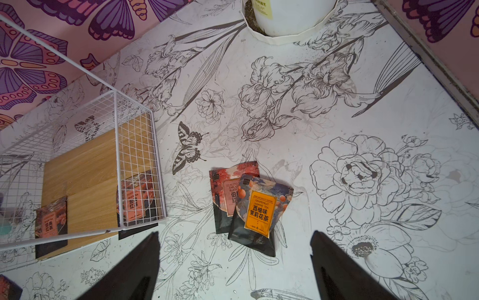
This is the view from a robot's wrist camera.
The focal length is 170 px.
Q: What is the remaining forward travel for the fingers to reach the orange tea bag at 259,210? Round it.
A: Around 0.11 m
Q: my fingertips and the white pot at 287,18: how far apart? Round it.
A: Around 0.28 m
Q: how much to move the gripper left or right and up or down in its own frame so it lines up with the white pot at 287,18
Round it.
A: Right 0.07 m, up 0.14 m
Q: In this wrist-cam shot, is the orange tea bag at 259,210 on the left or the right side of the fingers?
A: Right
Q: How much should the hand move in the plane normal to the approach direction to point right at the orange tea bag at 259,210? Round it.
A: Right 0.03 m, down 0.09 m
